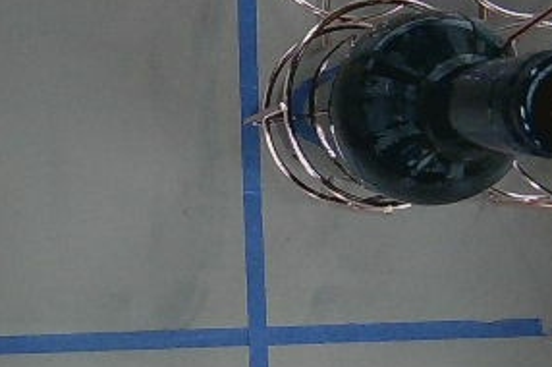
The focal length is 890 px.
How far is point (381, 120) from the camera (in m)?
0.309
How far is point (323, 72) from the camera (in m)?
0.358
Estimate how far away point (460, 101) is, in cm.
26.5
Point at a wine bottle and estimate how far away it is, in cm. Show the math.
Location: (429, 107)
Edges: (424, 204), (481, 23)
Span in pixels = sqrt((481 - 424)**2 + (204 - 23)**2) = 190 px
Actual span ~ 6.6 cm
Depth = focal length * actual span / span in pixels = 890 * 6.6 / 190 = 30.9 cm
